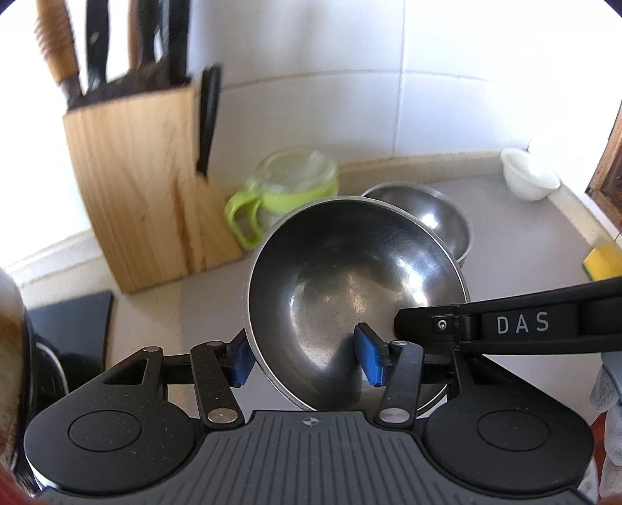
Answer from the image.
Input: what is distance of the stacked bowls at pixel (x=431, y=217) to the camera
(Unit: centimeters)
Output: 29 cm.
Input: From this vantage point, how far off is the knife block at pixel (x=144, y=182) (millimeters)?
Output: 212 mm.
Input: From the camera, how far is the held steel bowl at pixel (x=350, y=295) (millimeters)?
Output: 161 mm.
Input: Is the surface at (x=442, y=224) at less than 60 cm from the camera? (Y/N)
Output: Y.
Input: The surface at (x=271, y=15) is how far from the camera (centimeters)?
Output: 21 cm.
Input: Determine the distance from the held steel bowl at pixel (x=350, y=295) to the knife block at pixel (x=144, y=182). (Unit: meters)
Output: 0.19 m.
